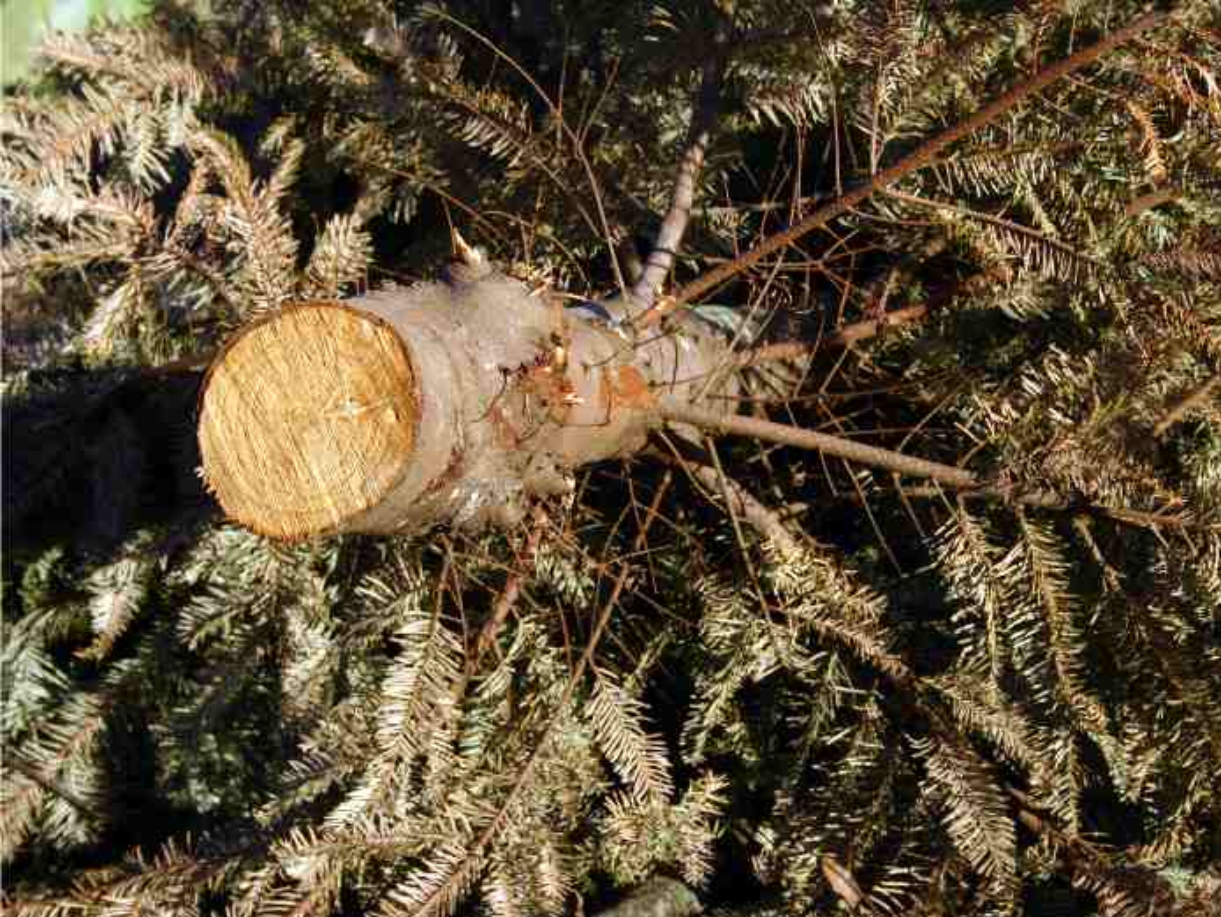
Estimate the distance from the camera to the thin twig at 901,166.
approx. 1.027 meters

Confirm or deny: the cut log is wider than 0.07 meters.
yep

How broad is the log end?
approx. 0.124 meters

